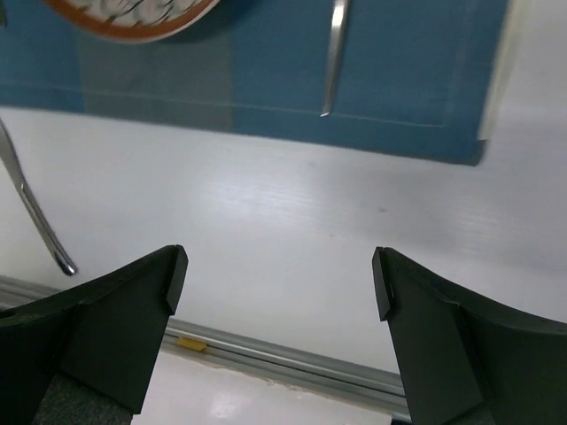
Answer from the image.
1. depth from camera for the surface at (x=92, y=329)
[1] 12.9 cm
[2] 3.9 cm
[3] 5.8 cm
[4] 8.6 cm
4
2. depth from camera for the surface at (x=270, y=150)
[1] 27.3 cm
[2] 14.0 cm
1
3. depth from camera for the surface at (x=242, y=109)
[1] 55.9 cm
[2] 26.4 cm
2
4. depth from camera for the surface at (x=340, y=135)
[1] 3.1 cm
[2] 6.2 cm
[3] 25.2 cm
[4] 12.5 cm
3
5. depth from camera for the surface at (x=345, y=243)
[1] 28.9 cm
[2] 45.0 cm
[3] 70.0 cm
[4] 18.6 cm
1
6. depth from camera for the surface at (x=469, y=350)
[1] 25.7 cm
[2] 13.7 cm
[3] 7.3 cm
3
7. Distance from camera to the surface at (x=340, y=68): does it exceed 10 cm?
[1] Yes
[2] No
1
